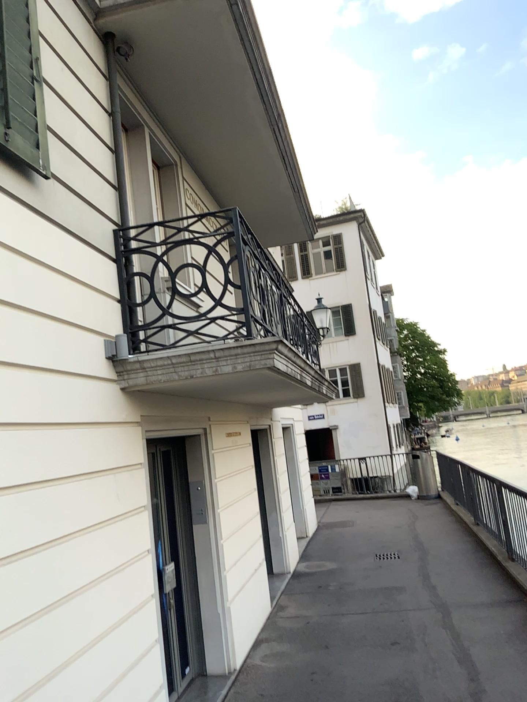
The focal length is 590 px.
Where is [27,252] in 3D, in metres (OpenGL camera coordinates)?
(-1.15, 0.47, -2.85)

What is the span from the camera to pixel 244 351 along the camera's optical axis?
3518 millimetres

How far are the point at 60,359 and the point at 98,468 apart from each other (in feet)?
2.19

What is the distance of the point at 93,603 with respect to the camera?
9.77 feet

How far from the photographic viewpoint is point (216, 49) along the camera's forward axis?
14.8ft

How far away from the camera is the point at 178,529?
495 centimetres

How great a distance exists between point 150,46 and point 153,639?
4.25 metres

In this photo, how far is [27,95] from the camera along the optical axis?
278 centimetres

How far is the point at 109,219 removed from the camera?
157 inches

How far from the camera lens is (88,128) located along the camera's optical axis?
147 inches

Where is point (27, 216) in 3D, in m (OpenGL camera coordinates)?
(-1.17, 0.65, -2.89)

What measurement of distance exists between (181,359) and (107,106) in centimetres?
195

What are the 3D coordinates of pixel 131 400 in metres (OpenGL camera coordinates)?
(-0.89, -0.34, -3.91)

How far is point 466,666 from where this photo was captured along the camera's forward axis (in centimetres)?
472

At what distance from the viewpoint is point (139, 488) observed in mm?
3758

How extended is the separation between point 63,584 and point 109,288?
5.95 ft
